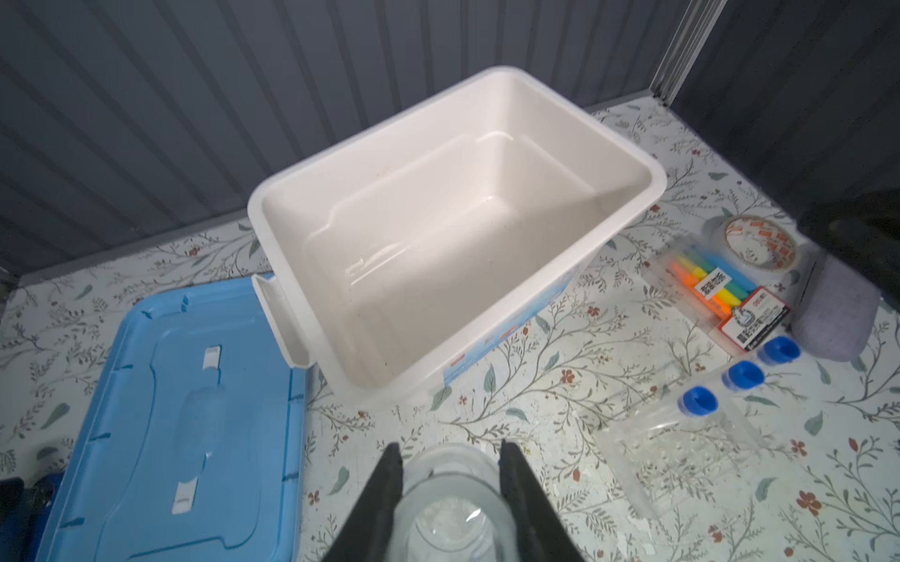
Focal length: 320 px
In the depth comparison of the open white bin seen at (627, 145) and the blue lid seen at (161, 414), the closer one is the open white bin.
